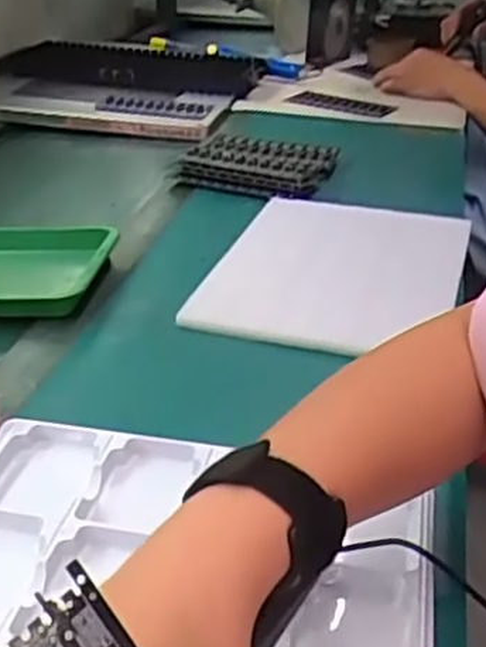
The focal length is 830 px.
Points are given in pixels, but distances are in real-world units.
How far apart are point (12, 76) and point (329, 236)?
794 mm

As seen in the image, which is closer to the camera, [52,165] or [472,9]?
[52,165]

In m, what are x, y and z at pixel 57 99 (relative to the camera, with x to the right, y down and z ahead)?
(-0.286, -0.341, 1.319)

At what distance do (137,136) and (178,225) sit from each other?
1.318 feet

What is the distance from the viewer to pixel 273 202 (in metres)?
0.94

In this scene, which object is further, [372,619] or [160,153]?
[160,153]

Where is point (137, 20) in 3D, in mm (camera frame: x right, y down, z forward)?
(-245, -695, 2013)

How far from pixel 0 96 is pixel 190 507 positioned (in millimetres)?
1151

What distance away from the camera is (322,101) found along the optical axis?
1.36 m

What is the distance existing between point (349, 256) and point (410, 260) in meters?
0.06

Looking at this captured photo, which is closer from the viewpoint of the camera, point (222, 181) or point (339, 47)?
point (222, 181)

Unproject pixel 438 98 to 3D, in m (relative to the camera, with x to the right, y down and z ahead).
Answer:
(0.307, -0.351, 1.370)

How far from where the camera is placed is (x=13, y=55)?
152.6cm

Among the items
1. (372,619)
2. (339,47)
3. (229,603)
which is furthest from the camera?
(339,47)

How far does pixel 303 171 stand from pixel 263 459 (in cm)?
71.9

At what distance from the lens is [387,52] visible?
59.23 inches

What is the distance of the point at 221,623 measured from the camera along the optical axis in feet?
0.95

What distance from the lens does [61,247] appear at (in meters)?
0.85

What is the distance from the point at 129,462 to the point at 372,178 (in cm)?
60.6

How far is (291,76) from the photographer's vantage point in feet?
4.81

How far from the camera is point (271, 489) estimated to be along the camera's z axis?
316 millimetres

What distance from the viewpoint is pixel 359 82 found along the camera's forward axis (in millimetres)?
1443

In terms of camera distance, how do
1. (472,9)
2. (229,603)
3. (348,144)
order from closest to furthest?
1. (229,603)
2. (348,144)
3. (472,9)
